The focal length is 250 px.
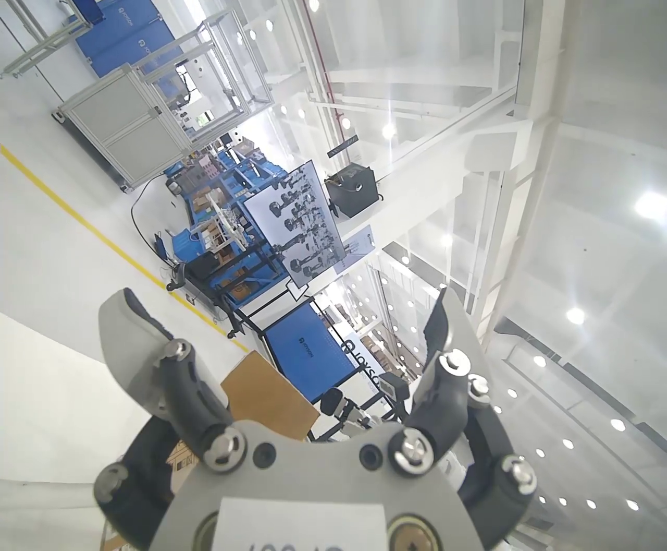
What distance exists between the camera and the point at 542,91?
3.900 metres

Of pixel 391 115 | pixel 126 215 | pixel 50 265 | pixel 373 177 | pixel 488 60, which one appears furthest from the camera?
pixel 391 115

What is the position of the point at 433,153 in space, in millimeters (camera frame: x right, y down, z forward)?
(1995, -2207, 4260)

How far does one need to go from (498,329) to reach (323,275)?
967.3 cm

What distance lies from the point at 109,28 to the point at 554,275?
40.790 feet

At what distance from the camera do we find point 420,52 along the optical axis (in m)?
6.990

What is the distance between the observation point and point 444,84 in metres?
6.963

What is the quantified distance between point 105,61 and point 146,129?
4.574m

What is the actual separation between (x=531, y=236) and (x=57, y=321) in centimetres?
938.8

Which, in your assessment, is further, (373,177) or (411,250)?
(411,250)

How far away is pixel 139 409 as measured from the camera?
0.477 metres

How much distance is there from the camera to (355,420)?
0.500 meters

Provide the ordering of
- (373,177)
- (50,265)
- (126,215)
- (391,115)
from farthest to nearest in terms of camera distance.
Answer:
(391,115), (373,177), (126,215), (50,265)

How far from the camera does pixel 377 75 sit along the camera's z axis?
8757 millimetres

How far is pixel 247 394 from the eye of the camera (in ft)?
1.489

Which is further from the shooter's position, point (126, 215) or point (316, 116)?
point (316, 116)

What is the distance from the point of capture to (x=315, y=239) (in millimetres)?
3163

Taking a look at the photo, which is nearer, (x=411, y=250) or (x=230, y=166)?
(x=230, y=166)

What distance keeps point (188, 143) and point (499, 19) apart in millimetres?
7043

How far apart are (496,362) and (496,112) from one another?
1001.0cm

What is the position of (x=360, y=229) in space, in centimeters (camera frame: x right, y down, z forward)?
(67.5, -81.4, 405.3)

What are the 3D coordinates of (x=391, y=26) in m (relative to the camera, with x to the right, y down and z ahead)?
(2.244, -7.780, 7.172)

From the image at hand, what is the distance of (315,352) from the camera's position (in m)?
3.747
